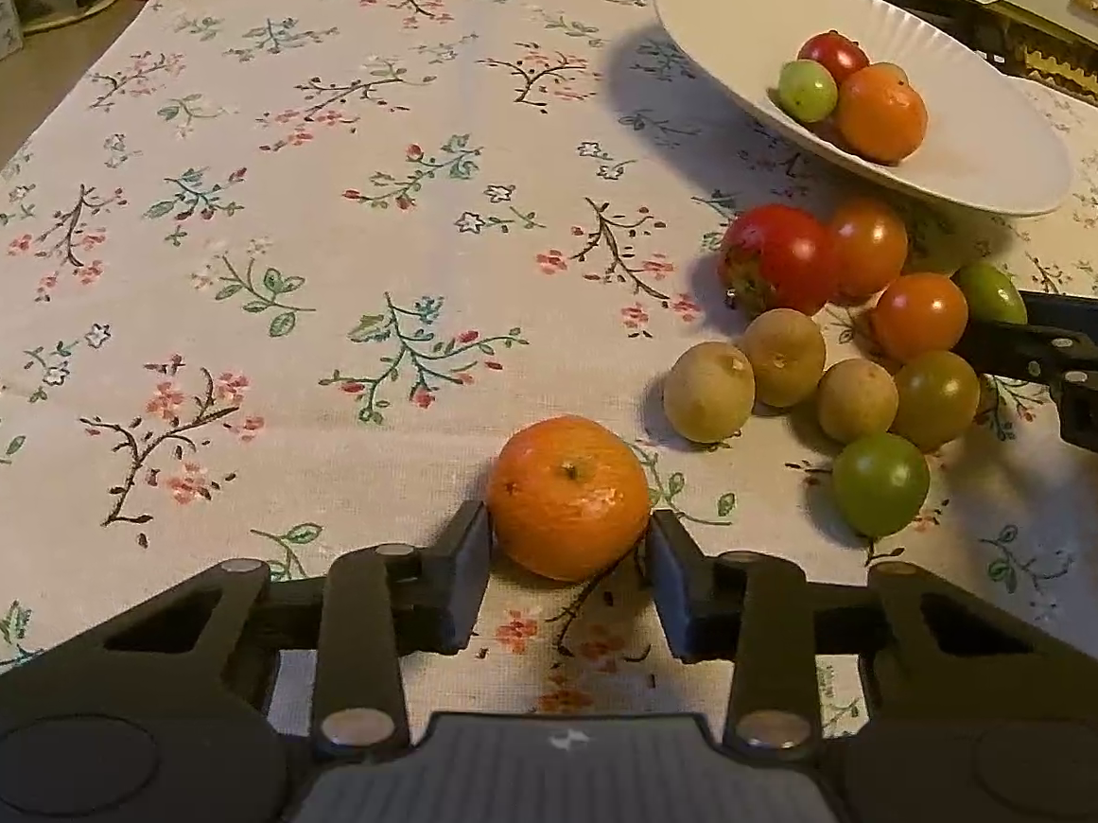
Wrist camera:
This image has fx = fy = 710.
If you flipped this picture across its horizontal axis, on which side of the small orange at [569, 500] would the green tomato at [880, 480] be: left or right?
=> right
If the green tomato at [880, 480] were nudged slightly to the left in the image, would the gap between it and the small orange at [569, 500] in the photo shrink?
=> yes
